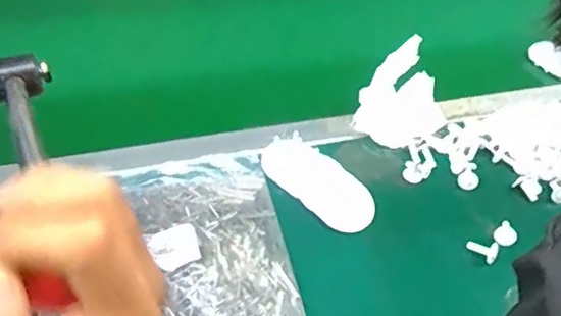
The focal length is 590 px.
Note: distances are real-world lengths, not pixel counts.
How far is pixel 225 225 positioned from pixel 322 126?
194 millimetres

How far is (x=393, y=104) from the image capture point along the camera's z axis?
0.67 m

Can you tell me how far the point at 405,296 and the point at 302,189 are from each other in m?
0.15

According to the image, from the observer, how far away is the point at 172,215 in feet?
1.78

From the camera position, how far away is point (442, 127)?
68.6cm

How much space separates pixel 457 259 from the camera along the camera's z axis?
56.7cm

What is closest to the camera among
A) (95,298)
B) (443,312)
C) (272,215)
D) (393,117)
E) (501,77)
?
(95,298)

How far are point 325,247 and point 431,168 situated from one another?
0.16 m

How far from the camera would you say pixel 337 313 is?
53.4cm

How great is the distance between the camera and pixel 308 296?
546 mm

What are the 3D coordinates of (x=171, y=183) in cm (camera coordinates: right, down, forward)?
(-10.8, 2.6, 58.5)

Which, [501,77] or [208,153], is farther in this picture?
[501,77]

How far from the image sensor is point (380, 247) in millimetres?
573

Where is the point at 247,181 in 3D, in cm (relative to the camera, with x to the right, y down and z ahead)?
(-3.5, 2.5, 61.1)

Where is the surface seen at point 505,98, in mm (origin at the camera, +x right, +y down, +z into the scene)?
(279, -74, 728)

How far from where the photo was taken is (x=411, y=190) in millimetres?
629

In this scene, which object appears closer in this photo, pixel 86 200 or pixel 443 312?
pixel 86 200

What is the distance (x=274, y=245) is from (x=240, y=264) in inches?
1.84

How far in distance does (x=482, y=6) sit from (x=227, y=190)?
531mm

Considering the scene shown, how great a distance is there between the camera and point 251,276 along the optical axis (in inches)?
20.17

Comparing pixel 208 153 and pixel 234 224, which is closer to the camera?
pixel 234 224

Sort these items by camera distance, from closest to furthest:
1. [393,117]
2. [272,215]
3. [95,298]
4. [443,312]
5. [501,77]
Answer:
[95,298]
[443,312]
[272,215]
[393,117]
[501,77]

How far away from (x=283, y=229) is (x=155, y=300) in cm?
36.5
